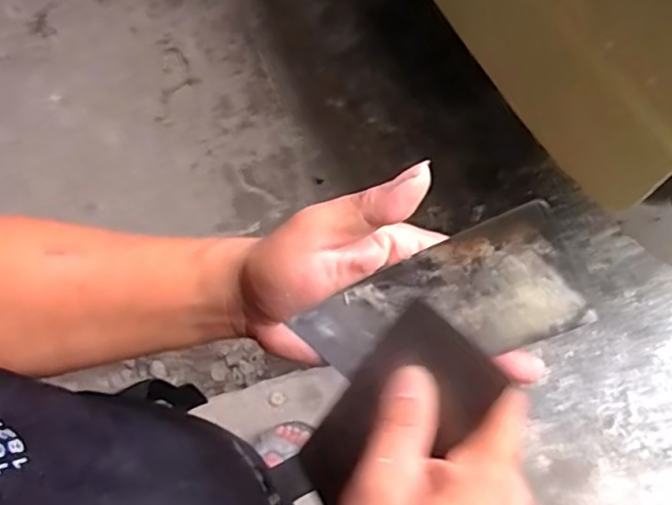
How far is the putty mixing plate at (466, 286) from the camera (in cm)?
31.2
